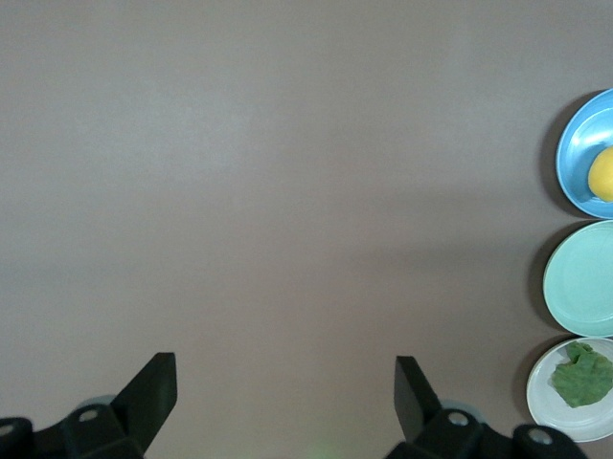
Query: Could you tell me how far apart the point at 261,104 and the point at 338,368 really are, in centimeters? Number only.
Result: 45.6
Query: Measure how far the point at 283,157 and the point at 563,54 are from each other. [centimeters] Number only.
Result: 44.6
Query: distance from camera to the point at 261,104, in centimeters? Number only.
Result: 56.4
Query: What's the range from the camera to the point at 598,21, in centimeters? Number only.
Result: 54.1
Query: How far is the point at 338,368 from where the picture was taken, in centimeters? Number only.
Result: 64.4
